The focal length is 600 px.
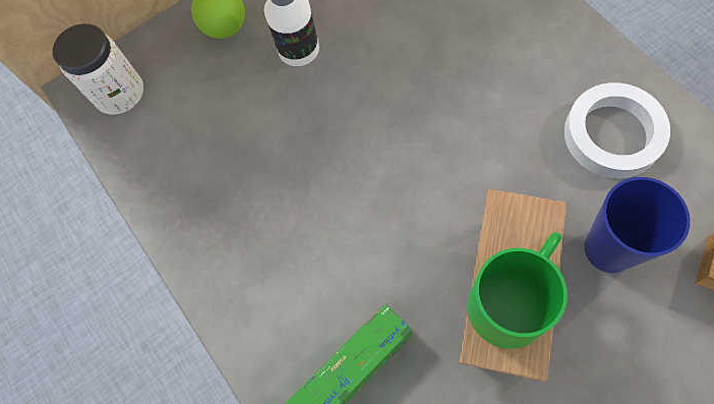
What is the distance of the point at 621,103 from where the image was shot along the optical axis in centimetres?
70.0

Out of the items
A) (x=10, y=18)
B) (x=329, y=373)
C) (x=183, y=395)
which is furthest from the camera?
(x=183, y=395)

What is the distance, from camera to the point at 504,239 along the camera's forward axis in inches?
23.65

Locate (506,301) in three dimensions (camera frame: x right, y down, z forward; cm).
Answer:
(14.4, 9.6, 57.4)

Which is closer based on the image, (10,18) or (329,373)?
(329,373)

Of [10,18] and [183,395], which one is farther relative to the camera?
[183,395]

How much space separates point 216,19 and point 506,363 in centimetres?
52.2

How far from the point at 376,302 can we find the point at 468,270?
4.19 inches

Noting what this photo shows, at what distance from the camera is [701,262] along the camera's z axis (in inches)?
24.96

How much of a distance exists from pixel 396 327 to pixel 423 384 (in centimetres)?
7.3

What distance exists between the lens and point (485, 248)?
59.9cm

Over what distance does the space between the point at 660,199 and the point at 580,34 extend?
0.897 ft

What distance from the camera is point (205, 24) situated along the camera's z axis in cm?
74.9

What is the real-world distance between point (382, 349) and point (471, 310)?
0.325 feet

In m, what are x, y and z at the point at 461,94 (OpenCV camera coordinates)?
(0.128, -0.132, 0.733)

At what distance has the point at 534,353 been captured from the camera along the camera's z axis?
0.559 m

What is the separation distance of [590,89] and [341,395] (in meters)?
0.444

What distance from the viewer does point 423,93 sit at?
738mm

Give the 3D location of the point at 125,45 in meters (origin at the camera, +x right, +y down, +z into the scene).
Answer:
(-0.305, -0.207, 0.801)

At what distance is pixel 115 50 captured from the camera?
2.282 feet

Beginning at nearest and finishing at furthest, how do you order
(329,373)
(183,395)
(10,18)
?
1. (329,373)
2. (10,18)
3. (183,395)

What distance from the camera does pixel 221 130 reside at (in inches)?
29.22
